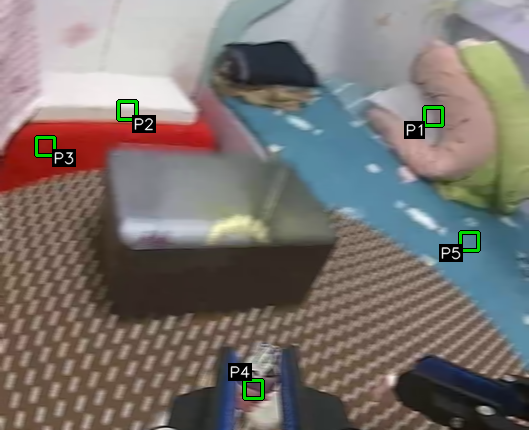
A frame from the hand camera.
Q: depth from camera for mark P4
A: I'd estimate 0.13 m.
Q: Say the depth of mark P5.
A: I'd say 1.20 m.
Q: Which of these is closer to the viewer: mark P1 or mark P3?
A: Mark P3, I think.
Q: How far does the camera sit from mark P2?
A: Depth: 1.20 m.
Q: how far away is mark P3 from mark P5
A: I'd say 1.30 m.
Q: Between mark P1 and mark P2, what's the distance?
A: Straight line: 1.07 m.
